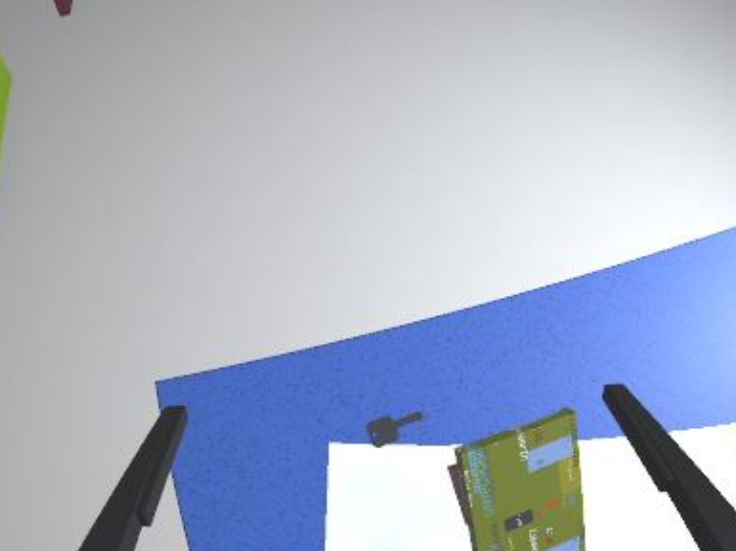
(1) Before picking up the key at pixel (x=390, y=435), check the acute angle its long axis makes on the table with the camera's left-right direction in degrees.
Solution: 23
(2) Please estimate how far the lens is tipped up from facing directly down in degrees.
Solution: 24
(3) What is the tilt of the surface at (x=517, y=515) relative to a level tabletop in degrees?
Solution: 27
